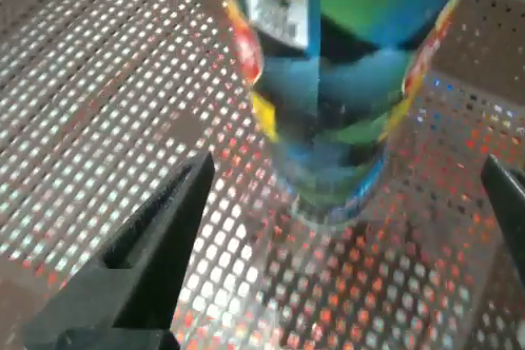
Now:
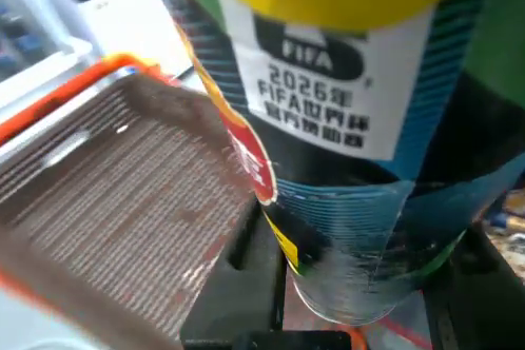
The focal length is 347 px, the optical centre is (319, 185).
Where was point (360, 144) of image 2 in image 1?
moved
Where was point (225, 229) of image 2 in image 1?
[253, 158]
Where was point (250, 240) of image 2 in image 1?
on the gripper
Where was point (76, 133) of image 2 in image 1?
out of view
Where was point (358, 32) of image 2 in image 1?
out of view
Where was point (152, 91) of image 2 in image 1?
out of view
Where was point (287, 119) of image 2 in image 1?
moved
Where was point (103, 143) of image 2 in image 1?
out of view
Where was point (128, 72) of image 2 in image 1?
out of view
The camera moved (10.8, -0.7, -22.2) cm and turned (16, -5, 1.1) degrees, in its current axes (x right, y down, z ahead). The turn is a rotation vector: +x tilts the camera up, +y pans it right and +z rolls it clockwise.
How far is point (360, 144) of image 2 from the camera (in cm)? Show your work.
Same point in image 1: it moved, so can't triangulate
Estimated depth ~ 4.5 cm
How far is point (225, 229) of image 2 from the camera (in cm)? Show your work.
Same point in image 1: (253, 158)
Lens distortion: small
With the camera's turn undone = (253, 158) rotated by (-16, 5, -1.1) degrees = (284, 257)
Shift in x = 284 - 225 = 59 px
Pixels from centre = 284 - 319 = -35 px
Depth = (focal length * move right - pixels from centre * move ahead) / shift = (347 * 10.8 - (-35) * (-22.2)) / 59 = (3747.6 - 777) / 59 = 2970.6 / 59 = 50.3 cm
